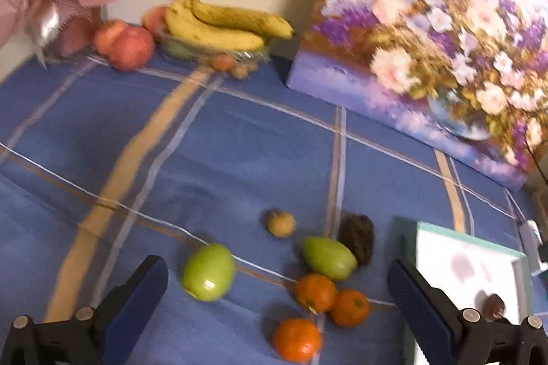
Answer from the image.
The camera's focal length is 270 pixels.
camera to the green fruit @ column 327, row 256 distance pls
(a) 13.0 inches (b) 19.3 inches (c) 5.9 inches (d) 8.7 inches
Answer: (d)
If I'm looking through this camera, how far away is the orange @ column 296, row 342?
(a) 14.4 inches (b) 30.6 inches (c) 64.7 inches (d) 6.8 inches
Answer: (d)
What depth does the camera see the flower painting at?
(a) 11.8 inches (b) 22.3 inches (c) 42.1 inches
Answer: (a)
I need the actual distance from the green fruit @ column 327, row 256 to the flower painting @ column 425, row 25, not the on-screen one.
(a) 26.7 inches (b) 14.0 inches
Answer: (b)
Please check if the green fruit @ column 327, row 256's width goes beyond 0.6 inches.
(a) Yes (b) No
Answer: (a)
